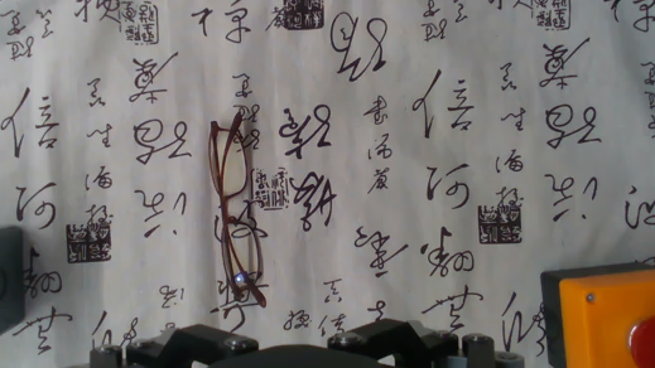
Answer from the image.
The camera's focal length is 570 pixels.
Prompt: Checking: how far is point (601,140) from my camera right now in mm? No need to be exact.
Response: 426

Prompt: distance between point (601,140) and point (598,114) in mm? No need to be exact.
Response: 19

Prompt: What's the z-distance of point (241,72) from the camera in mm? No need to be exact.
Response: 410

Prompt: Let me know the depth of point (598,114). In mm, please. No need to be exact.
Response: 425

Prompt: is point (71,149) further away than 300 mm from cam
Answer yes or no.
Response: Yes

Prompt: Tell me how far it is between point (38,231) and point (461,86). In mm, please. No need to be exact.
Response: 323

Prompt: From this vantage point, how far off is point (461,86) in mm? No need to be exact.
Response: 420

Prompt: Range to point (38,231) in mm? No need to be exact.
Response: 404

